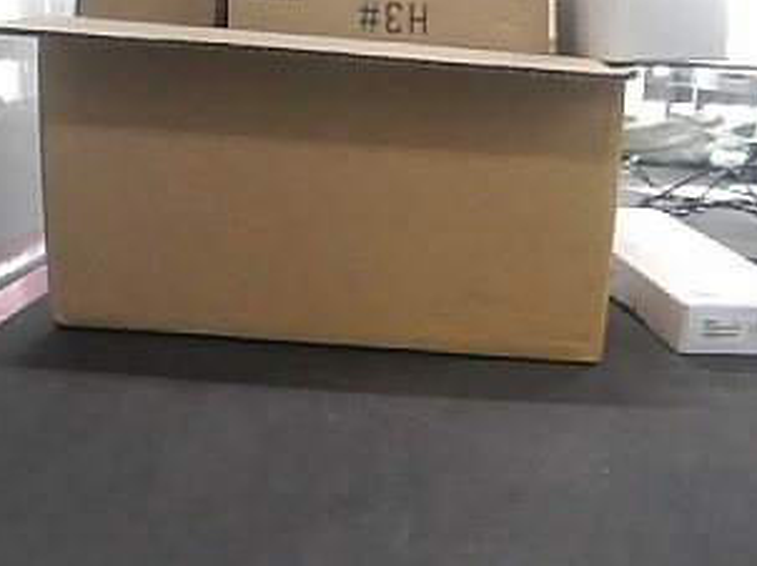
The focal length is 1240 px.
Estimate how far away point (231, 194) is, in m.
0.954
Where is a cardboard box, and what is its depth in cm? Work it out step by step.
Location: (251, 184)
Endpoints: (43, 169), (613, 211)
Size in pixels = √((613 - 43)² + (211 - 169)²) = 572 px
Real size ≈ 43.8 cm
Depth = focal length × real size / size in pixels = 1240 × 43.8 / 572 = 95.0 cm
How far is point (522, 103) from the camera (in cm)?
92.8
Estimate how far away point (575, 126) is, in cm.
93.7
